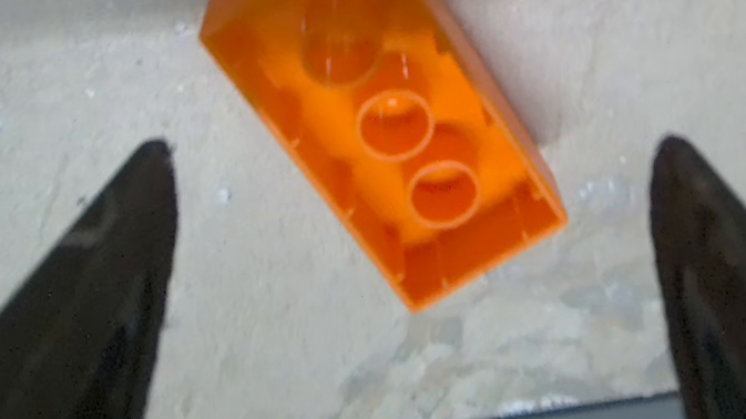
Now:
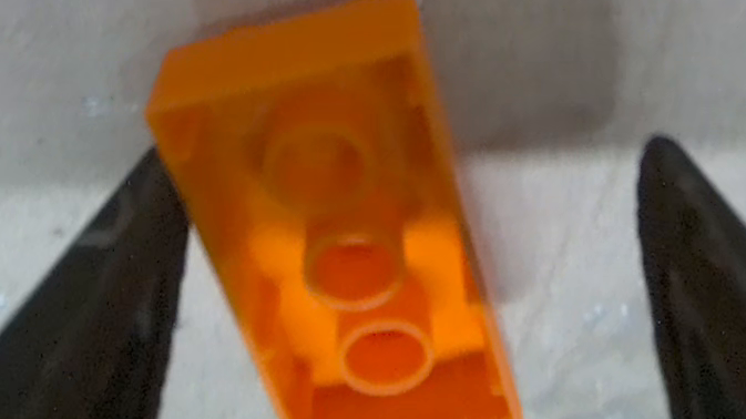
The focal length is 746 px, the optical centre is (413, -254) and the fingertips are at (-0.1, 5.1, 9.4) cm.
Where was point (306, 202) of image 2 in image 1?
[349, 84]
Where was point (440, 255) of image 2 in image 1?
[461, 115]
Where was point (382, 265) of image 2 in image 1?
[421, 121]
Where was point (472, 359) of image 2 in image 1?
[519, 186]
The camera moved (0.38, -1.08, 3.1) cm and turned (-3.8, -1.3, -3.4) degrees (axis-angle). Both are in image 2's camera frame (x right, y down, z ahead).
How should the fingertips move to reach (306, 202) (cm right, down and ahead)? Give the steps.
In image 1: (349, 84)
Lens distortion: small
With the camera's turn undone = (349, 84) rotated by (3.8, 1.3, 3.4) degrees = (350, 22)
Disparity in y = 22 − 202 = -180 px
Pixels from centre = 22 − (-254) = 276 px
Depth = (focal length × move down − pixels from centre × move ahead) / disparity = (746 × (-1.08) − 276 × 3.1) / (-180) = (-805.68 − 855.6) / (-180) = -1661.28 / (-180) = 9.2 cm
Right of the camera ≈ -1.3 cm
Down from the camera ≈ 5.3 cm
Offset = (right, down, depth) − fingertips = (-1.3, 5.3, 9.2) − (-0.1, 5.1, 9.4) = (-1.2, 0.2, -0.2) cm
Would closing now pinch that exact spot? yes
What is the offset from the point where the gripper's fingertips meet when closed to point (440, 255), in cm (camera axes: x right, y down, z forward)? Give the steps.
In image 1: (461, 115)
Lens distortion: small
With the camera's turn undone = (461, 115) rotated by (3.8, 1.3, 3.4) degrees = (456, 58)
Disparity in y = 58 − 255 = -197 px
Pixels from centre = 58 − (-254) = 312 px
Depth = (focal length × move down − pixels from centre × move ahead) / disparity = (746 × (-1.08) − 312 × 3.1) / (-197) = (-805.68 − 967.2) / (-197) = -1772.88 / (-197) = 9.0 cm
Right of the camera ≈ 0.3 cm
Down from the camera ≈ 5.8 cm
Offset = (right, down, depth) − fingertips = (0.3, 5.8, 9.0) − (-0.1, 5.1, 9.4) = (0.4, 0.7, -0.4) cm
Would closing now pinch that exact spot? yes
